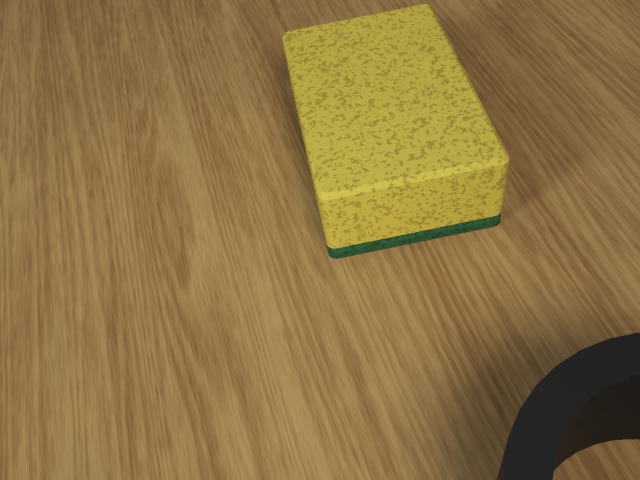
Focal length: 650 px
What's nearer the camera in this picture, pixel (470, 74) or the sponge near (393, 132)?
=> sponge near (393, 132)
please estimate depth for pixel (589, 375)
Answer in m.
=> 0.178
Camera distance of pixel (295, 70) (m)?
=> 0.294
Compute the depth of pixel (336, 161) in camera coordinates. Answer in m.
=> 0.254
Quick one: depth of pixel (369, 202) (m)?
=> 0.249
